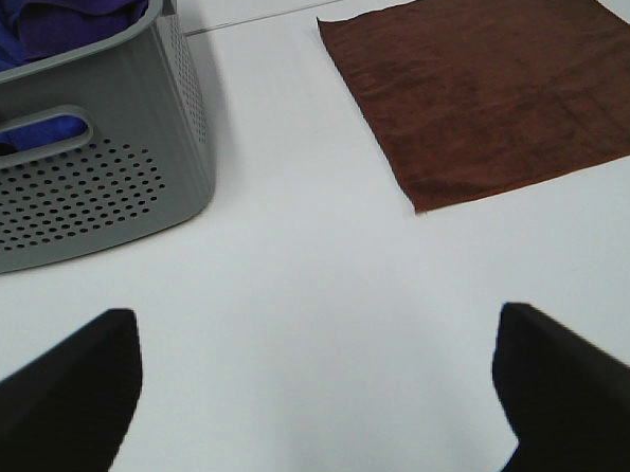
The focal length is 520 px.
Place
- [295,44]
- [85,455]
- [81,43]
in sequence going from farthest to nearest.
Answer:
1. [295,44]
2. [81,43]
3. [85,455]

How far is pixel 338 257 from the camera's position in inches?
17.19

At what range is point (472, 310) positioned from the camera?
0.395 meters

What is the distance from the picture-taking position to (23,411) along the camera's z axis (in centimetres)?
7.8

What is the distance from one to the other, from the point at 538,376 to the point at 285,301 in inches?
12.70

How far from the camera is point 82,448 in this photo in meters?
0.095

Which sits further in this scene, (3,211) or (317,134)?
(317,134)

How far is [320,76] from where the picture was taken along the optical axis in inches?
23.11

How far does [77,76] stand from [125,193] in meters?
0.112

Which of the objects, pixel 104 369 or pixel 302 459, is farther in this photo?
pixel 302 459

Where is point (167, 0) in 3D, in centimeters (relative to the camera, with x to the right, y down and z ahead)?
(-10.6, -17.0, 37.2)

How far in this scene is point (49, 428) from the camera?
8.4cm

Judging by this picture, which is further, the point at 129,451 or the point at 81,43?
the point at 81,43

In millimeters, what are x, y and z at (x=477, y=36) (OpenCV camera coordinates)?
(188, -232, 599)

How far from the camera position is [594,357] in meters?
0.094

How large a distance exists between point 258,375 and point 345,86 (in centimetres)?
33.5

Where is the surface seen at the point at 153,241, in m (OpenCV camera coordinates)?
(-0.144, 0.005, 0.467)

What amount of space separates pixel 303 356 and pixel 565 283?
205 millimetres

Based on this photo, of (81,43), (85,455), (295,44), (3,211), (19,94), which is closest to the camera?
(85,455)

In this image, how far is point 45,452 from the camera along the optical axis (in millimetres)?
83

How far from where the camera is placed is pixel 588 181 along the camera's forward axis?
456mm

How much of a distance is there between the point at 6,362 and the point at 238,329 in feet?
0.590

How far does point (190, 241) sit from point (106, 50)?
0.613 ft
